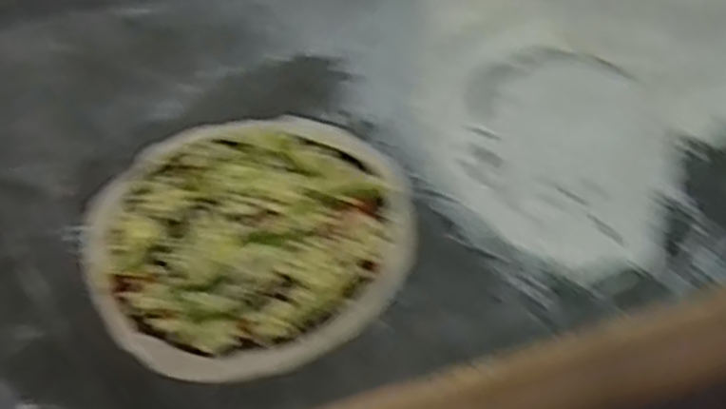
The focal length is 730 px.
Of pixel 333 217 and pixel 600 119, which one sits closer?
pixel 333 217

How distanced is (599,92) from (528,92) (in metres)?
0.080

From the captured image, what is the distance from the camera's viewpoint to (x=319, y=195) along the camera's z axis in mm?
749

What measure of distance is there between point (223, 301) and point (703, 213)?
0.483 meters

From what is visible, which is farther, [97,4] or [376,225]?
[97,4]

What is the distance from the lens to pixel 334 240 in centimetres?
71.8

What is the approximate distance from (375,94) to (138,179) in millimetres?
285

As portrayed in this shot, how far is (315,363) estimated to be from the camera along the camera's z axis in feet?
2.179

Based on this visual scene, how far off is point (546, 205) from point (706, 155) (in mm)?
193

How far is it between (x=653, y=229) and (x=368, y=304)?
0.296 meters

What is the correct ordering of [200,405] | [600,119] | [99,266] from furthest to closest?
[600,119]
[99,266]
[200,405]

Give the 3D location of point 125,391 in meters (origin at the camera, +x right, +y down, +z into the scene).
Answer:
(-0.206, 0.162, 0.635)

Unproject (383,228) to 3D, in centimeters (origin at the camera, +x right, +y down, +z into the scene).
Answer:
(2.0, 2.4, 72.2)

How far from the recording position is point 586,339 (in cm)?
67.3

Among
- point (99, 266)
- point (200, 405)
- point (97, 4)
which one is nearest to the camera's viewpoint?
point (200, 405)

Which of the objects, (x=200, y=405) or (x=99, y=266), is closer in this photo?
(x=200, y=405)

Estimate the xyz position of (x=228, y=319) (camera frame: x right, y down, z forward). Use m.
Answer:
(-0.122, 0.104, 0.665)

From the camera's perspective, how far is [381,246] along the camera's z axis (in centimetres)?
70.8

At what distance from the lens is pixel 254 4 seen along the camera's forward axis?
3.031ft

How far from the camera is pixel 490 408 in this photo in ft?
2.292

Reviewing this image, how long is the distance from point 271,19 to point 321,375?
0.466 meters

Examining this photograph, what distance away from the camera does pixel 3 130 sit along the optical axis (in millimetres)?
786

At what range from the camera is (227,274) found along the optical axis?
695mm
